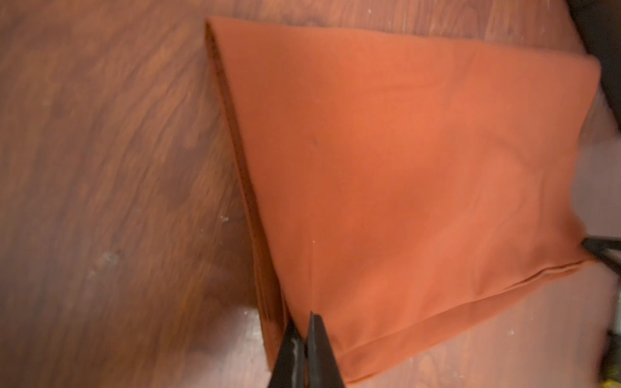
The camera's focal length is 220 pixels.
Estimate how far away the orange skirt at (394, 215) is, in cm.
13.1
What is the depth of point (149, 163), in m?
0.091
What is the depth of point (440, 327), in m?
0.156
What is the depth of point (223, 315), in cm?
10.5
